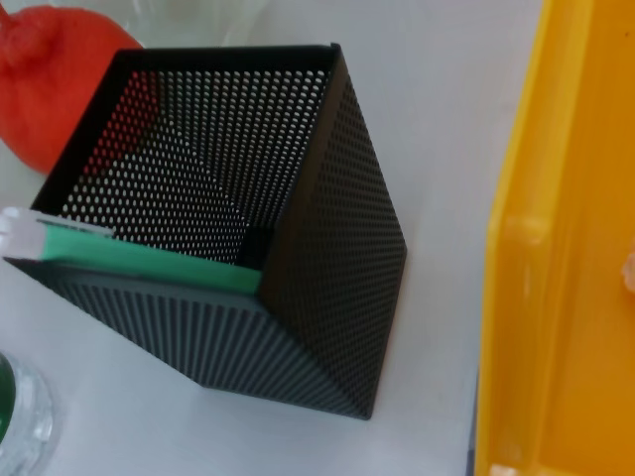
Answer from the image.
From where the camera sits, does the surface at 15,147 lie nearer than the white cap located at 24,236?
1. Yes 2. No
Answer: 2. No
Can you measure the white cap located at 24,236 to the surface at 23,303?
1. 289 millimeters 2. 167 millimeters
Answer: 2. 167 millimeters
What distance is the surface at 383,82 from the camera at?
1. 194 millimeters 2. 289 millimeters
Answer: 2. 289 millimeters
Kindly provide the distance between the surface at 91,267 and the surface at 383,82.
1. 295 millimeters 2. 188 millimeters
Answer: 2. 188 millimeters
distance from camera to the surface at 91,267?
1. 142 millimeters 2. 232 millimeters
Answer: 1. 142 millimeters
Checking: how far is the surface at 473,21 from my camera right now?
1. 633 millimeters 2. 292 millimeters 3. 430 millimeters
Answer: 2. 292 millimeters
